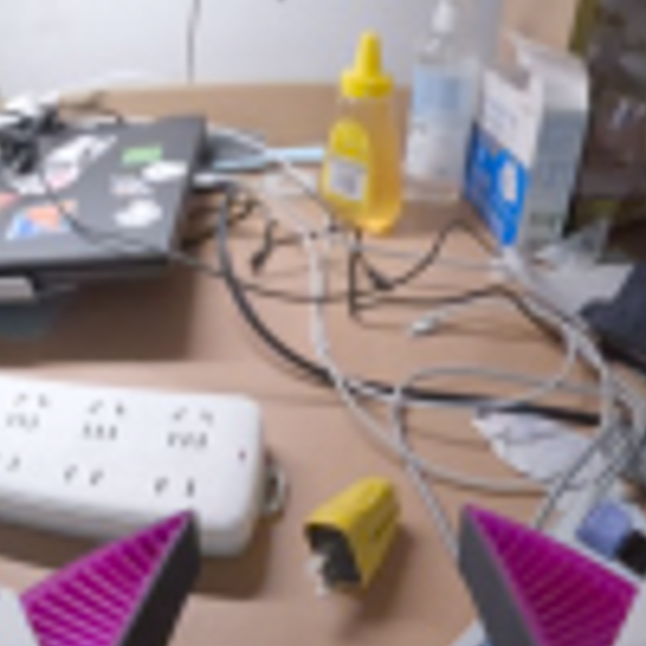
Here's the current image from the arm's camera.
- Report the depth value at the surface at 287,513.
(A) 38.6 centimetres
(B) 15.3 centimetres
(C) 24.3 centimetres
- C
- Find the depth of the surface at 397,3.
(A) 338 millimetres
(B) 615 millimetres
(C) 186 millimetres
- B
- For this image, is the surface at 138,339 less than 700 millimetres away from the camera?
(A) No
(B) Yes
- B
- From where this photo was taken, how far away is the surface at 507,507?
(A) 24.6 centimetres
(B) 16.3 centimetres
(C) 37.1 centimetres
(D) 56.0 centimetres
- A
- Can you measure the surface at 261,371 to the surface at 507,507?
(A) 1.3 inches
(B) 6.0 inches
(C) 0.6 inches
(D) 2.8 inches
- B
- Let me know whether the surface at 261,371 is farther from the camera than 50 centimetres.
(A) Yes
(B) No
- B
